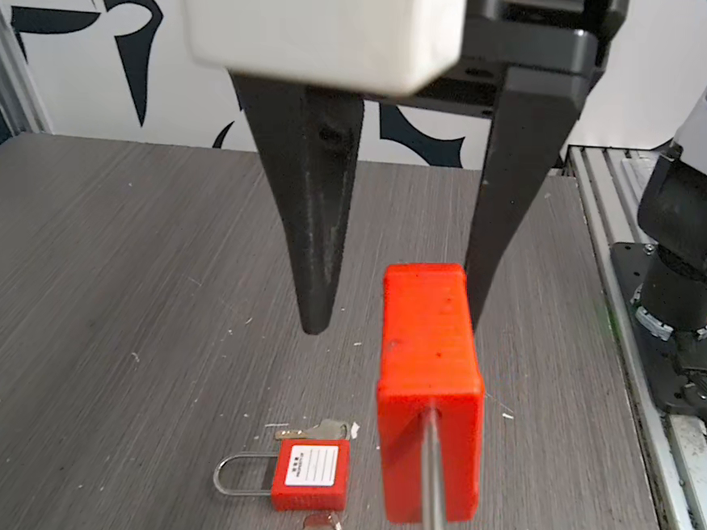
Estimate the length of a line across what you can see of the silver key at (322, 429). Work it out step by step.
Actual size ≈ 5.1 cm
Edges: (280, 429), (351, 429)
Apparent size = 351 - 280 = 71 px
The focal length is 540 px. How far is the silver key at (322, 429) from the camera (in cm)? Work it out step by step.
Distance = focal length × actual size / apparent size = 540 × 5.1 / 71 = 38.8 cm
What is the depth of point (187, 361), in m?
0.435
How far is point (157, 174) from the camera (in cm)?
63.7
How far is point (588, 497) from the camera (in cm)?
36.9
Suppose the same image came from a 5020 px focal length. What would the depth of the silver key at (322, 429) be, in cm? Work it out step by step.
Distance = focal length × actual size / apparent size = 5020 × 5.1 / 71 = 360.6 cm
